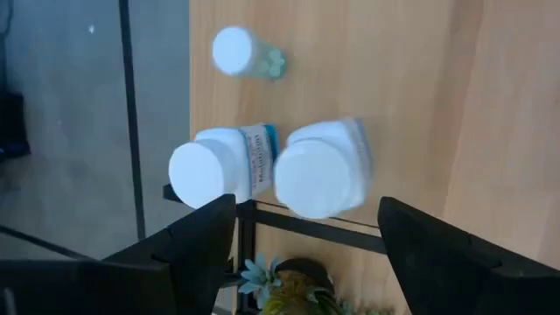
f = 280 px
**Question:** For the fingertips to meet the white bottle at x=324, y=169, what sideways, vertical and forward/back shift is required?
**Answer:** 0.9 centimeters to the right, 0.6 centimeters up and 2.6 centimeters forward to reach the white bottle at x=324, y=169.

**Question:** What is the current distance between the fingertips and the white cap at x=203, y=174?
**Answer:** Around 7.2 centimeters to the white cap at x=203, y=174.

